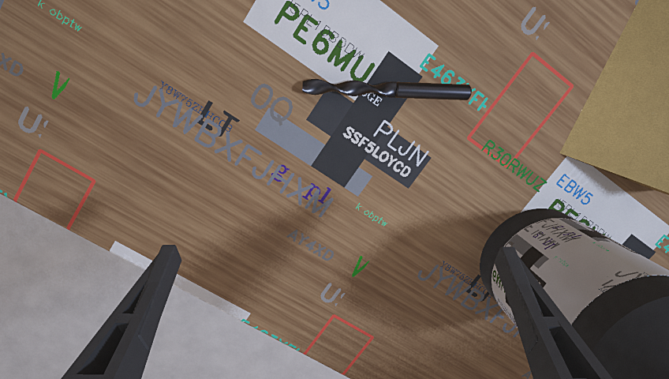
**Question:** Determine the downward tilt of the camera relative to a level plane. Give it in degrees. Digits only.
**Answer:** 74

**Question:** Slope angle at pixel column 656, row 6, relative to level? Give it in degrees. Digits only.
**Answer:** 37

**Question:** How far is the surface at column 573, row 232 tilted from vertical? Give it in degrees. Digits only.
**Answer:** 0

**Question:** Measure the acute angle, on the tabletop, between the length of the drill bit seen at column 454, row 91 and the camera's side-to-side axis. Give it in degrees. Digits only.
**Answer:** 2

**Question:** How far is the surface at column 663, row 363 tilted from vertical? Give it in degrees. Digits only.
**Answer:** 35

